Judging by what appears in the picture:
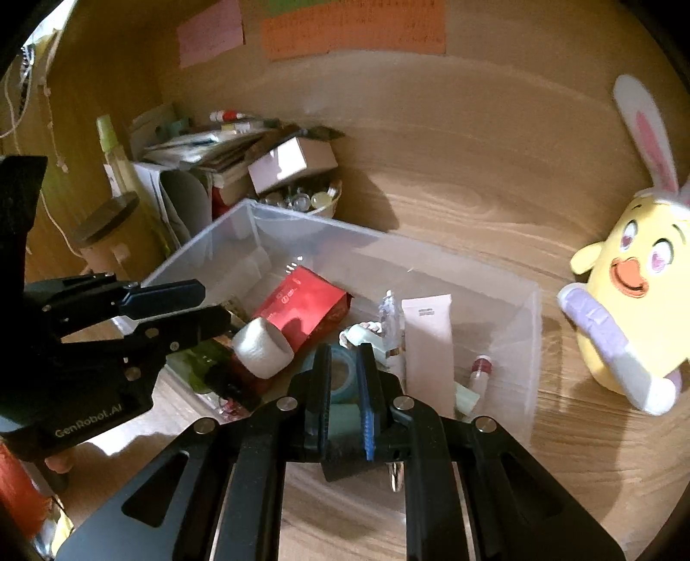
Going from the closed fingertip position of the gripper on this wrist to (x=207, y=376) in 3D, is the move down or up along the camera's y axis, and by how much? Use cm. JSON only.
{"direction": "down", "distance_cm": 2.4}

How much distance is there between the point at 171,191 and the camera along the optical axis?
221 mm

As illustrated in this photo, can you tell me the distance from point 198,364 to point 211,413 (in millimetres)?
45

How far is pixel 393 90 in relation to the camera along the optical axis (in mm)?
207

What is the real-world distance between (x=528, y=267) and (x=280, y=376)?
289 mm

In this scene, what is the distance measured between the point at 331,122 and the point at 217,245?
183 mm

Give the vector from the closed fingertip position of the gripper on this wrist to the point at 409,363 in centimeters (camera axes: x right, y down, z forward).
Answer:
(4.0, 1.0, 2.4)

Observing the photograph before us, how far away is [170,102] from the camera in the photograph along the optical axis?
0.311 metres

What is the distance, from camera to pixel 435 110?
0.203 m

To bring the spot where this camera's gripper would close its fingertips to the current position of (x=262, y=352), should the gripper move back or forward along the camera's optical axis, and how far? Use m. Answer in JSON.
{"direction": "forward", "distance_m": 0.029}

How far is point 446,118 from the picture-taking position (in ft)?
0.669

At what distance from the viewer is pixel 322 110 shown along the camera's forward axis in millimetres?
253

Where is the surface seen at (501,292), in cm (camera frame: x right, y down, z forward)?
(11.2, 0.4, 16.1)

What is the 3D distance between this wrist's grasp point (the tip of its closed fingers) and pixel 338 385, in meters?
0.048

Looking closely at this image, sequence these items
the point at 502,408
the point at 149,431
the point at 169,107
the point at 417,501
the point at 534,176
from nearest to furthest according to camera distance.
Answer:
1. the point at 417,501
2. the point at 502,408
3. the point at 149,431
4. the point at 534,176
5. the point at 169,107

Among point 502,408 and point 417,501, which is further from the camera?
point 502,408

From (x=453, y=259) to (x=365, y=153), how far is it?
0.569 ft

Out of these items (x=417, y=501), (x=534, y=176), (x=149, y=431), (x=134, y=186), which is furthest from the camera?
(x=134, y=186)

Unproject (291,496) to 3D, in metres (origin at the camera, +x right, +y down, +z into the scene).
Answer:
(-0.031, 0.134, 0.130)

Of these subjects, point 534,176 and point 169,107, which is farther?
point 169,107

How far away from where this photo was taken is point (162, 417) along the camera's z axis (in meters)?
0.165

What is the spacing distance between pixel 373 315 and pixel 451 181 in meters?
0.162

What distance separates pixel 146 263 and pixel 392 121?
28.6 cm

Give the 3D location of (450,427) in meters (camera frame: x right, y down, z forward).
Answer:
(0.035, 0.044, 0.070)

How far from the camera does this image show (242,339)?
0.532 ft

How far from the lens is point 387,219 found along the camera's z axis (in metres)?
0.314

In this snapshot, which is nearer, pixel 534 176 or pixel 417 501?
pixel 417 501
